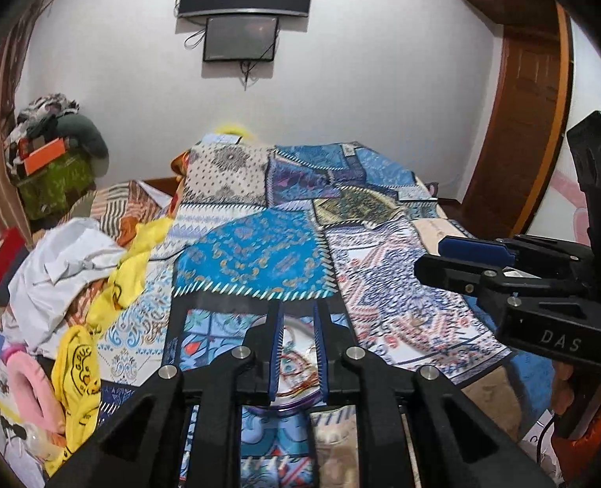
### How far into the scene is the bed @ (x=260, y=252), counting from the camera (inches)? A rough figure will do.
Approximately 14 in.

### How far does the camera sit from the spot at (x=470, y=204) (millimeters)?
1867 mm from the camera.

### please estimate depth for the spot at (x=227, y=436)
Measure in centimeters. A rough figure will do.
Roughly 4 cm from the viewpoint.

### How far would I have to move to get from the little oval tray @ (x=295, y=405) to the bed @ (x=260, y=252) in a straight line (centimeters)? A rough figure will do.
They're about 23 cm apart.

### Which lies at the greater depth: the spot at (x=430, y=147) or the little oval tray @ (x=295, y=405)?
The spot at (x=430, y=147) is the farther one.

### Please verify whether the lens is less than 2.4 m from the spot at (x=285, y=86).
Yes

